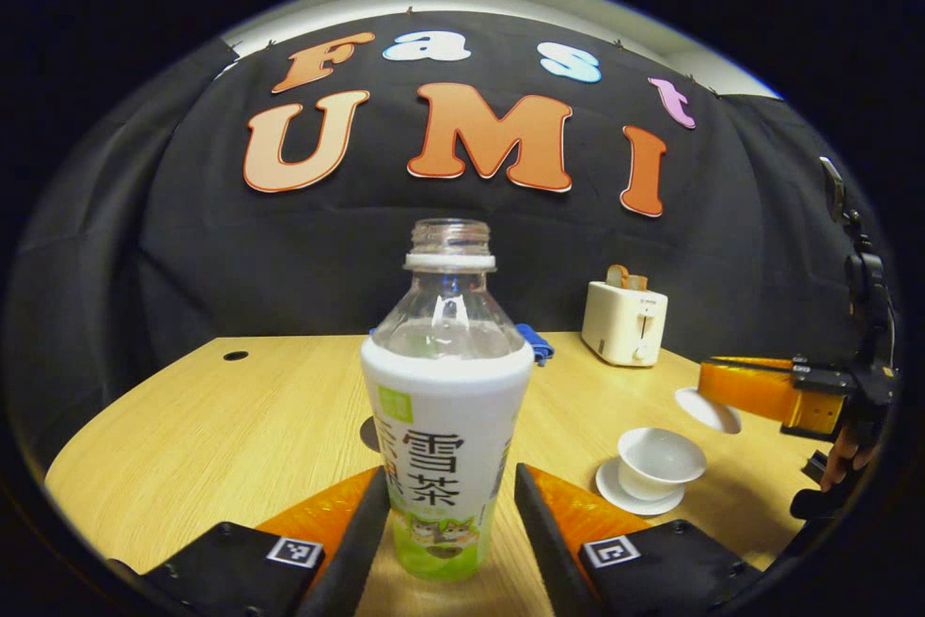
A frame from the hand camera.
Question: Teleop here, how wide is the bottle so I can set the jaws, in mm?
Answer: 50mm

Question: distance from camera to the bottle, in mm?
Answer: 86mm

